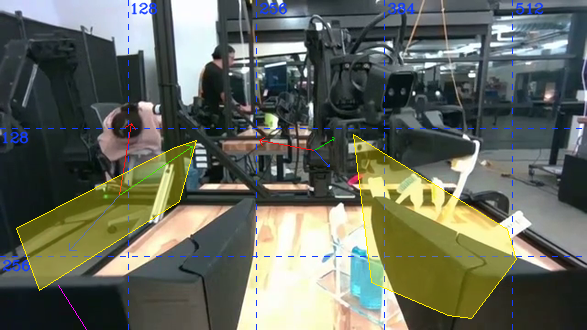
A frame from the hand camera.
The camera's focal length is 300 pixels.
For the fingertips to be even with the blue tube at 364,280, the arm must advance 20.6 cm.
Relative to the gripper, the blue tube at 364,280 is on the right.
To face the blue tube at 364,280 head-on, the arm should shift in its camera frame down.
